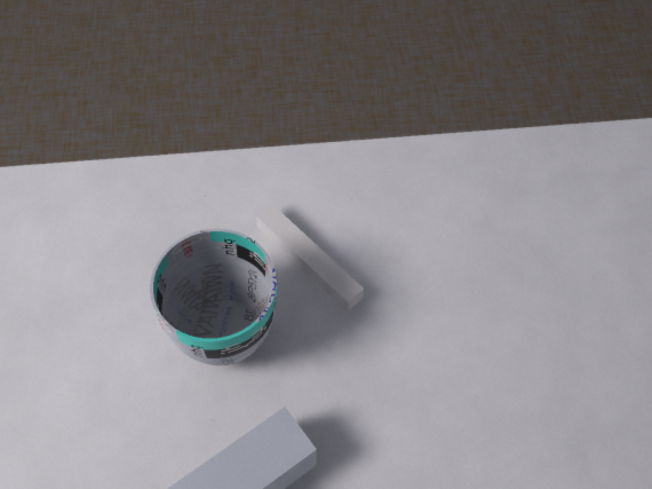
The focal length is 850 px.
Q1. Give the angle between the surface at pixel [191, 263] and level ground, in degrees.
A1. 83

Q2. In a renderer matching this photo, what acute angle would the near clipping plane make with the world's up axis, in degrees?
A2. 60

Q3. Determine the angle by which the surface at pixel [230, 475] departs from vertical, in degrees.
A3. 90

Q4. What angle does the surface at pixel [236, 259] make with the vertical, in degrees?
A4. 7

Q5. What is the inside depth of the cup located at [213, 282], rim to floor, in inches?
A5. 4

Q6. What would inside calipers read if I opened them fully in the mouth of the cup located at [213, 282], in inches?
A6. 4

